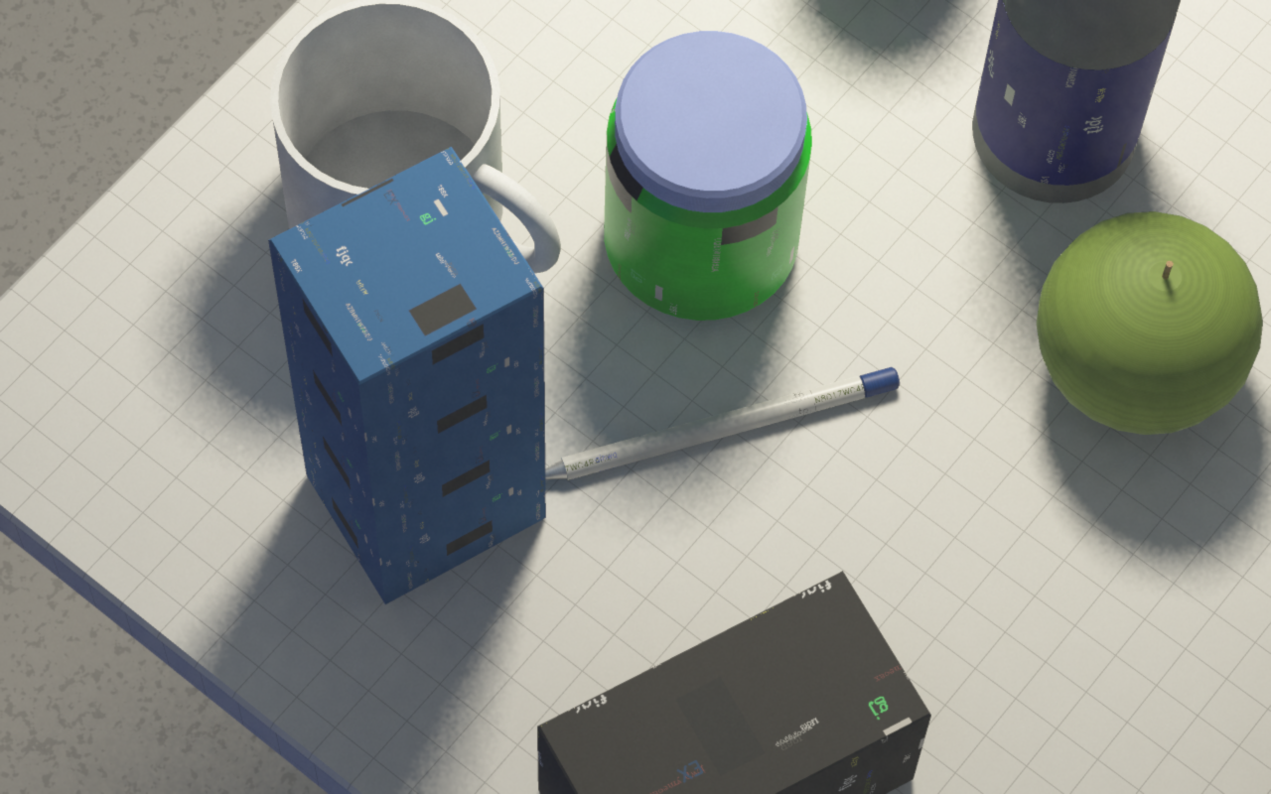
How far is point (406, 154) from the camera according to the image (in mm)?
1396

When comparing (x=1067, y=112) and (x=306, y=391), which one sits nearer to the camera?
(x=306, y=391)

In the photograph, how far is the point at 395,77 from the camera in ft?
4.531

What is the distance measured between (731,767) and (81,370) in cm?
31.4

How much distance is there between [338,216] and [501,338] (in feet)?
0.222

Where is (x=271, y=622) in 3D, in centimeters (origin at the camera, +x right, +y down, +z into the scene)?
(-13.6, 8.4, 131.6)

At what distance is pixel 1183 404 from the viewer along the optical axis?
130.5 cm

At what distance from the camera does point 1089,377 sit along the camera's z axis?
1.307 meters

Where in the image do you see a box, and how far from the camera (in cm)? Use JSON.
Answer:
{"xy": [416, 372], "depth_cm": 116.0}

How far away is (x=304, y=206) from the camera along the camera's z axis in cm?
133.2

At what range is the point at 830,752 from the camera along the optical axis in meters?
1.224

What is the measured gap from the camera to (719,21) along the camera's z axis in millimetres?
1430

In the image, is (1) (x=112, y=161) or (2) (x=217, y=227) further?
(1) (x=112, y=161)

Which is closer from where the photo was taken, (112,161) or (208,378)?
(208,378)

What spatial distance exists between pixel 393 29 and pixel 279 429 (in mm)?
159

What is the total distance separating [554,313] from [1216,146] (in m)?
0.274

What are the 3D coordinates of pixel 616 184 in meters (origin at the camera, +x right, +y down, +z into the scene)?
(-0.007, -0.079, 1.311)

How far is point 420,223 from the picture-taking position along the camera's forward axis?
1.168 meters
